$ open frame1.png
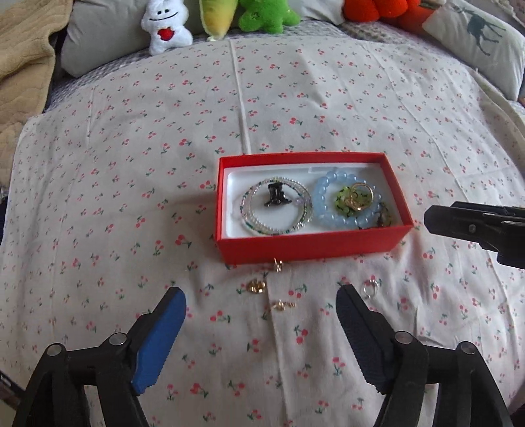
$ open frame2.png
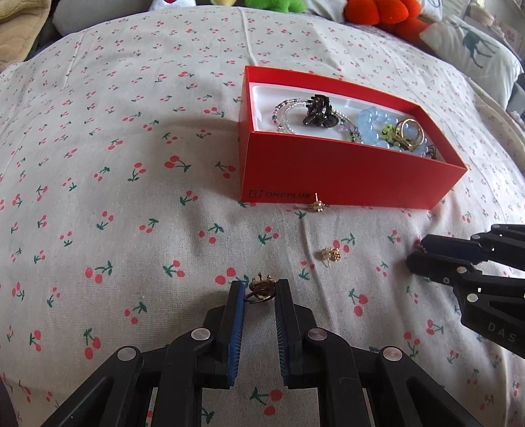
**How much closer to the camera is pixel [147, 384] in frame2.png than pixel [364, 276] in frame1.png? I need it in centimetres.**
16.6 cm

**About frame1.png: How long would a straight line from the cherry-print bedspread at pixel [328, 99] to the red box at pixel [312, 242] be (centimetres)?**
about 27.3 cm

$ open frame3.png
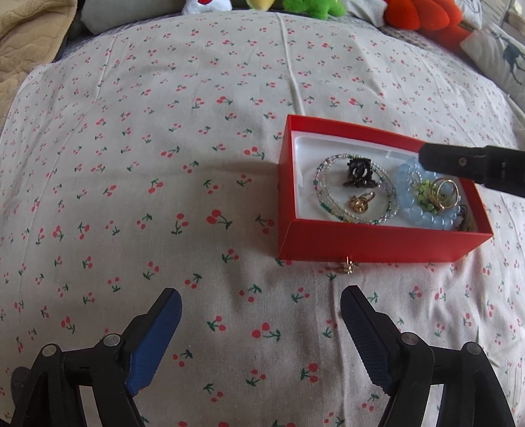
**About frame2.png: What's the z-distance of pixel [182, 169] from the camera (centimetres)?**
about 16.1 cm

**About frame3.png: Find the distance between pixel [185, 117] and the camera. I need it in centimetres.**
about 23.7 cm

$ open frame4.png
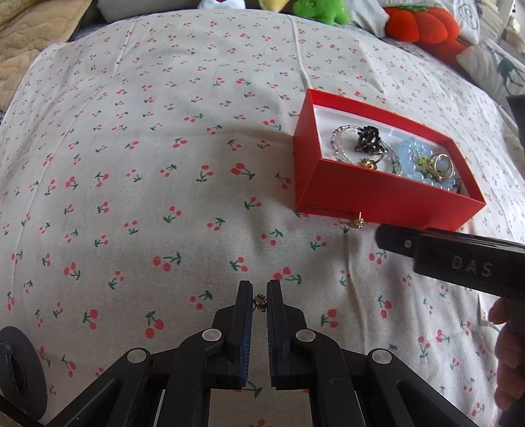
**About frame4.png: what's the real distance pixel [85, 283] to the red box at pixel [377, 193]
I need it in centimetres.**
about 22.0 cm

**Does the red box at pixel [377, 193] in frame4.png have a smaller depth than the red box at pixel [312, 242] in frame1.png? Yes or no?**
yes

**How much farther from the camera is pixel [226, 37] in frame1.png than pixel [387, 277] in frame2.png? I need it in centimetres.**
35.4 cm

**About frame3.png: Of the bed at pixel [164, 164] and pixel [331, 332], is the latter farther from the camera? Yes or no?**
no

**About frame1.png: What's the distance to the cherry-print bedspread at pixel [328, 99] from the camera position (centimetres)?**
about 35.0 cm

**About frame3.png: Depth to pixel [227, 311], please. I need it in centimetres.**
about 15.1 cm

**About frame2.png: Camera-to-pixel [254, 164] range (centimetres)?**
about 13.4 cm

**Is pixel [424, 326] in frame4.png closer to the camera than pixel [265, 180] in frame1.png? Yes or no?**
yes

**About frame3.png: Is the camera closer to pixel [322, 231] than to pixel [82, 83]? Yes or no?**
yes

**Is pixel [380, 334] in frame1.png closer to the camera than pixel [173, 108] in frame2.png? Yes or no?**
yes

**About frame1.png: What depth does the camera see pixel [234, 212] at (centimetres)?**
about 22.6 cm

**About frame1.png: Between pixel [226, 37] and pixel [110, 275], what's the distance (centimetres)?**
about 61.8 cm

